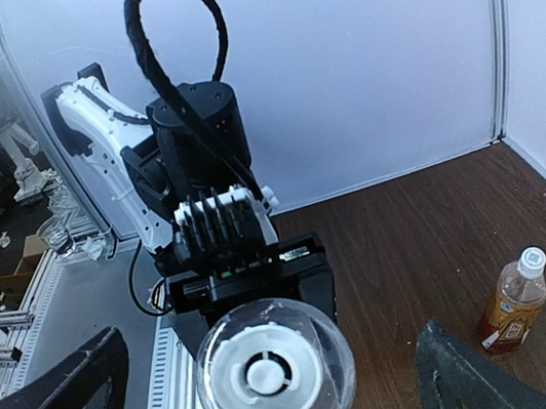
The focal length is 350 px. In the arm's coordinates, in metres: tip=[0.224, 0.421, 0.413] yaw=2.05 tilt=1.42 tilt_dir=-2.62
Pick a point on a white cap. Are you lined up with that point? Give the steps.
White cap: pixel (532, 262)
Where the gripper would land if lowered straight down: (272, 352)
Offset right in the picture ≈ 0.226 m
Offset up in the picture ≈ 0.134 m
Picture right, in the arm's axes = (cos(yaw), sin(yaw)) = (cos(2.05), sin(2.05)) = (-0.461, 0.887)
Picture up, in the arm's axes = (-sin(yaw), cos(yaw)) = (-0.887, -0.461)
Move = offset right × picture right + offset up × picture up = 0.226 × (-0.461, 0.887) + 0.134 × (-0.887, -0.461) = (-0.223, 0.139) m
Goal = tip + move = (0.224, 0.421) + (-0.223, 0.139) = (0.001, 0.560) m
Distance to move = √((-0.223)² + 0.139²) = 0.263 m
Lined up (within 0.02 m)? 0.263 ≥ 0.02, so no
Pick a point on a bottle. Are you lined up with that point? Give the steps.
Bottle: pixel (513, 309)
Where the gripper would land if lowered straight down: (272, 352)
Offset right in the picture ≈ 0.209 m
Offset up in the picture ≈ 0.119 m
Picture right, in the arm's axes = (cos(yaw), sin(yaw)) = (cos(2.05), sin(2.05)) = (-0.461, 0.887)
Picture up, in the arm's axes = (-sin(yaw), cos(yaw)) = (-0.887, -0.461)
Move = offset right × picture right + offset up × picture up = 0.209 × (-0.461, 0.887) + 0.119 × (-0.887, -0.461) = (-0.202, 0.131) m
Goal = tip + move = (0.224, 0.421) + (-0.202, 0.131) = (0.022, 0.552) m
Distance to move = √((-0.202)² + 0.131²) = 0.241 m
Lined up (within 0.02 m)? 0.241 ≥ 0.02, so no
